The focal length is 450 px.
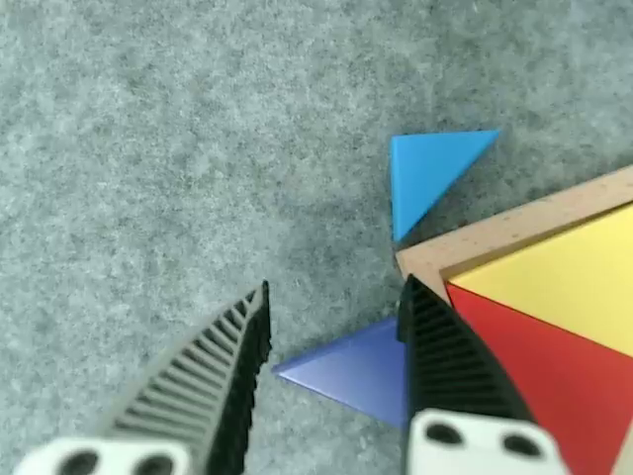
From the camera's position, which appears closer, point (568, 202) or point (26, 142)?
point (568, 202)

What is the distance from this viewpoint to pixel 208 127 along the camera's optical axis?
0.537 ft

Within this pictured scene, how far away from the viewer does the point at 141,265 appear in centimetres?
16.4

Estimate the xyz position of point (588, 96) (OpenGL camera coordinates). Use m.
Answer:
(0.093, 0.050, -0.154)

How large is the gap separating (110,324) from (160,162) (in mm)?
62

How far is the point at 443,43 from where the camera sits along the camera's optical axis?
6.18 inches

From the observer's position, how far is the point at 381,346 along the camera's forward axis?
0.146m

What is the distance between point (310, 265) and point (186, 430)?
0.086 metres

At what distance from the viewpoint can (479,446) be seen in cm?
7.2

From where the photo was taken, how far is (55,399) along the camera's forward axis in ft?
0.545

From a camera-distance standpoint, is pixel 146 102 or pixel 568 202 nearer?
pixel 568 202

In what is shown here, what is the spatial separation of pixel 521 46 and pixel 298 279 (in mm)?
112

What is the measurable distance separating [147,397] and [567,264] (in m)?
0.124

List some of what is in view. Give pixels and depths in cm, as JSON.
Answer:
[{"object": "dark blue triangle", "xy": [356, 371], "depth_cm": 14.6}]

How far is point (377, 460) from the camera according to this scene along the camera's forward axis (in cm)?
15.5

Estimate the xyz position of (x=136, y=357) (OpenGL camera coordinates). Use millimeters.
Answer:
(-66, -42, -163)

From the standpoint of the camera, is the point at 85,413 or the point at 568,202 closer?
the point at 568,202

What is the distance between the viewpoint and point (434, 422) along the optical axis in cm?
7.7
